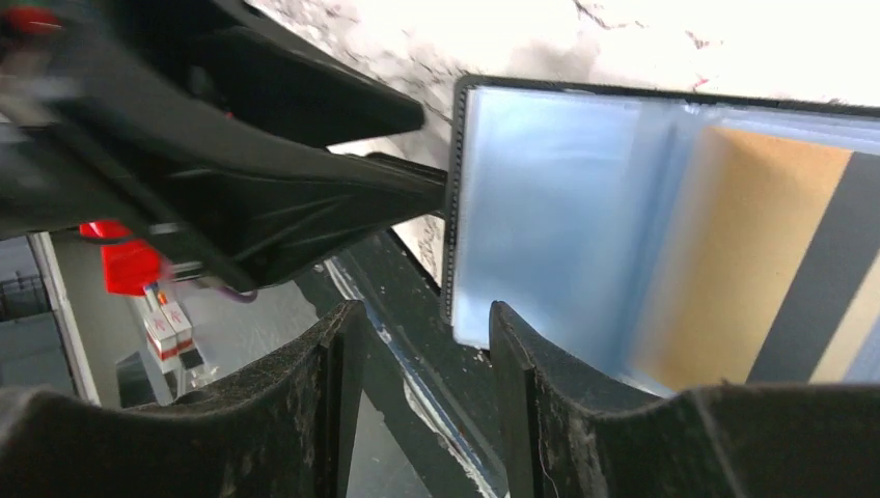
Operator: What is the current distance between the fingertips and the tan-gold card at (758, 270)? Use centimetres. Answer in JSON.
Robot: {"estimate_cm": 10.1}
